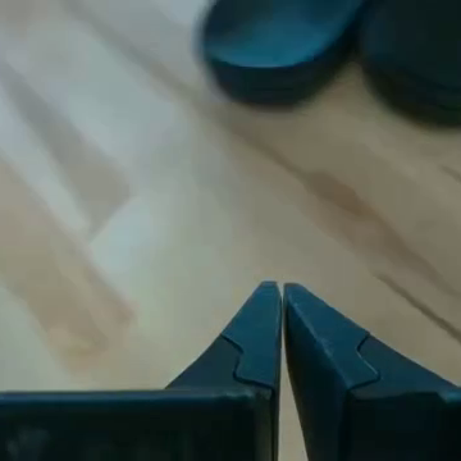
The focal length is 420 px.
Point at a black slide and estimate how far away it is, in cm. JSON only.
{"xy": [275, 42], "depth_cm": 18.6}
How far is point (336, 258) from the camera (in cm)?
18.5
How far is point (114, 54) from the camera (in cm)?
25.2
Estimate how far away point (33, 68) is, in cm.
26.5
